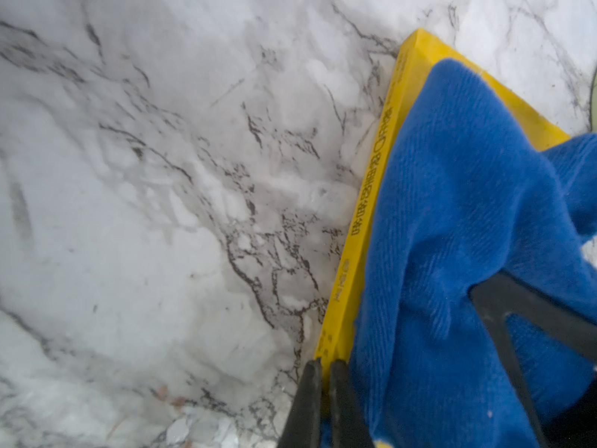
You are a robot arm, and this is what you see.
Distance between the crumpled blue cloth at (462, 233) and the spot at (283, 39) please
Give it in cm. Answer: ~9.9 centimetres.
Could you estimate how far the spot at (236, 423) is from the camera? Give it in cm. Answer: ~9.4 centimetres.
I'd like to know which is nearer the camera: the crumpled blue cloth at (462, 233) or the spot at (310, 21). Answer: The crumpled blue cloth at (462, 233).
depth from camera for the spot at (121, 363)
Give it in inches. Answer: ~3.3 inches.
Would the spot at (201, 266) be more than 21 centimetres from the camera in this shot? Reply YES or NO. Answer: NO.
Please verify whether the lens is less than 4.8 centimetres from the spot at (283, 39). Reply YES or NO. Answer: NO.
